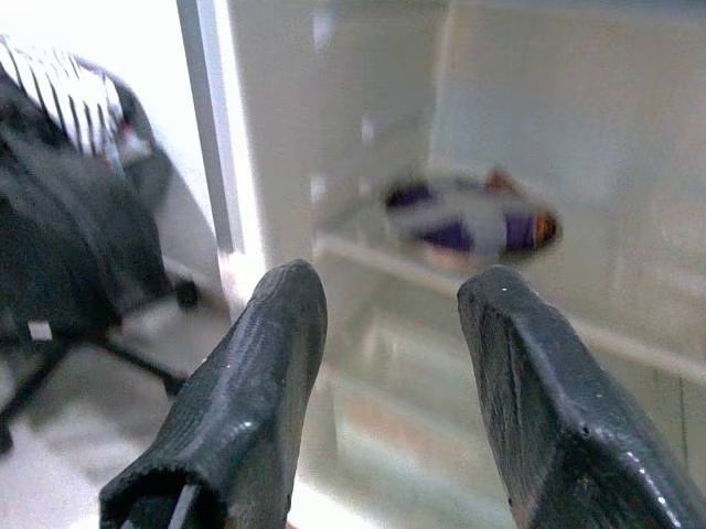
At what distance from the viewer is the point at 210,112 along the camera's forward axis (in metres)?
0.28

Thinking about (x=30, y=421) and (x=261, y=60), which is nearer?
(x=261, y=60)

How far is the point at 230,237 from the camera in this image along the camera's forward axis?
34.1 centimetres

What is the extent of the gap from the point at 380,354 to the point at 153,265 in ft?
1.54

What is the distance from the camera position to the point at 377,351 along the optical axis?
61.6 centimetres

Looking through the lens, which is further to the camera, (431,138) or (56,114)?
(56,114)

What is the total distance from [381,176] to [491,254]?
0.16 m

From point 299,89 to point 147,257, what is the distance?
0.61 metres

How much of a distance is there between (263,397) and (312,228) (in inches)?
13.30

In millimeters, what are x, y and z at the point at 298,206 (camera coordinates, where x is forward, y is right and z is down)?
(363, -44, -45)

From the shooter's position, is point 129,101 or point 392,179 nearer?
point 392,179

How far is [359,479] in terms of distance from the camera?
607 millimetres

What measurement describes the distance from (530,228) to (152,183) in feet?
2.64

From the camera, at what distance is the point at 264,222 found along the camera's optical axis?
334mm

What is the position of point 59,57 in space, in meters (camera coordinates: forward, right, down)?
(0.942, -0.617, -0.432)

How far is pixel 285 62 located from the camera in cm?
28.9

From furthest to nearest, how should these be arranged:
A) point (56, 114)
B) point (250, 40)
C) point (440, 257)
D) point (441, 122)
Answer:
point (56, 114)
point (441, 122)
point (440, 257)
point (250, 40)

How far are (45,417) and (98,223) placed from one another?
1.728 feet

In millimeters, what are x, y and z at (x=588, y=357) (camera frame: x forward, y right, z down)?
(64, 34, 14)

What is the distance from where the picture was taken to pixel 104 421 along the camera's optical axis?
962 millimetres

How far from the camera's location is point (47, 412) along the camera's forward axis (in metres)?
0.98

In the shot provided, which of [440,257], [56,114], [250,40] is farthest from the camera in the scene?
[56,114]

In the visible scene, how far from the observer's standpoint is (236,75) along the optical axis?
26.1 cm
